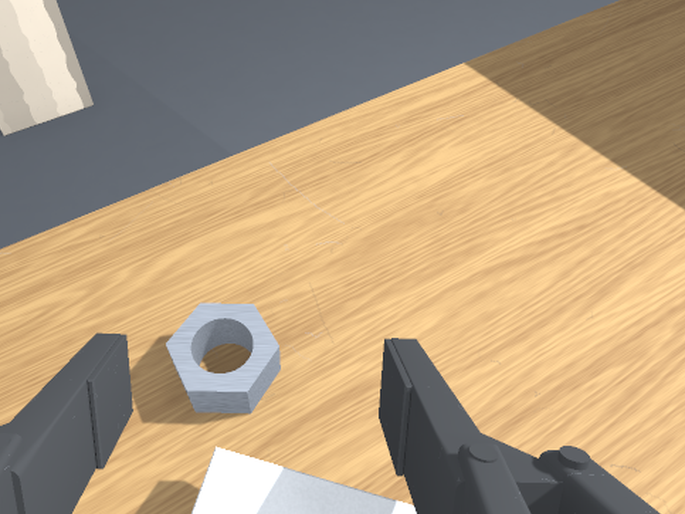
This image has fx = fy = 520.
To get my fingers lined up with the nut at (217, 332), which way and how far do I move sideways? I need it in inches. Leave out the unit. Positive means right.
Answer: -0.8
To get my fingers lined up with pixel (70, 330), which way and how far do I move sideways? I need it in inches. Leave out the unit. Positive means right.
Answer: -3.4
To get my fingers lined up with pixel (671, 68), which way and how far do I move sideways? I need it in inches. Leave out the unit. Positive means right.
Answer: 10.0
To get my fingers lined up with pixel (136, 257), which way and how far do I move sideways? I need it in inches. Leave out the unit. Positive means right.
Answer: -2.6
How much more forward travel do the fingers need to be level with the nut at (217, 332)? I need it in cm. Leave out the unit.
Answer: 7.0
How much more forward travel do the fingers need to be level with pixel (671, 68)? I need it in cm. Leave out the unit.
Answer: 23.5
